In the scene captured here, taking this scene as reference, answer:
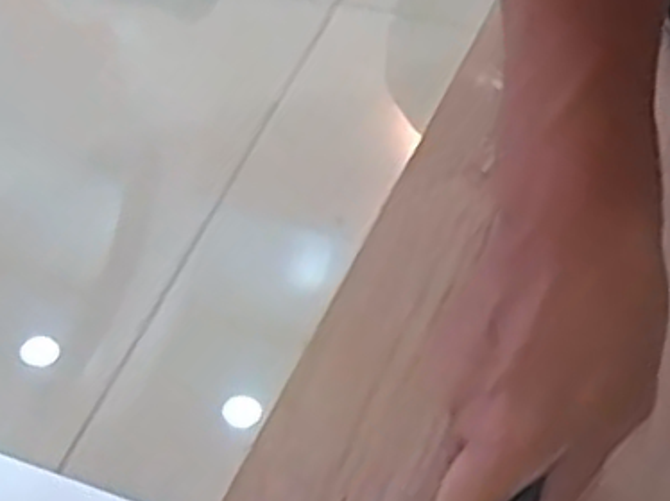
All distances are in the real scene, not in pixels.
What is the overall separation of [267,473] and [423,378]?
93 millimetres

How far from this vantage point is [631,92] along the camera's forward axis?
39.4 cm

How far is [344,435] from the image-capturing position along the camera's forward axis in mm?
481

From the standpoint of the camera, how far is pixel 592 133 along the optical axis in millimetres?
389

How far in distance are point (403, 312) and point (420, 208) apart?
0.08 metres

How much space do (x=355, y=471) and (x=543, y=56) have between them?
0.19m

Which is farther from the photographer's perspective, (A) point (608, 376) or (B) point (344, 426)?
(B) point (344, 426)

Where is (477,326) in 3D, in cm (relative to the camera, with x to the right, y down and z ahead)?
(7.0, 3.8, 53.4)

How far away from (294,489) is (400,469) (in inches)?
1.89

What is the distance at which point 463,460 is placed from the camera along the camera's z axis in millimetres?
415

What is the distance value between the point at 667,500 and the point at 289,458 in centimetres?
16.3

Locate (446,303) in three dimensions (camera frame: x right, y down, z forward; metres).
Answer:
(0.056, 0.027, 0.549)

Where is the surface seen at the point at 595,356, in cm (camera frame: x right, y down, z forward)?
(9.4, 3.9, 39.4)

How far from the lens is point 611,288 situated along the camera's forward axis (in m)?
0.39

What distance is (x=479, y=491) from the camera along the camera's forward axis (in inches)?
16.05

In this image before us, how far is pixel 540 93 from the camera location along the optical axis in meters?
0.39

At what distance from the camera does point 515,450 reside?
397 mm

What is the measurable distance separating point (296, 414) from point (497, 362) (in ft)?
0.39

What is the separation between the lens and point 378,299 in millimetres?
542
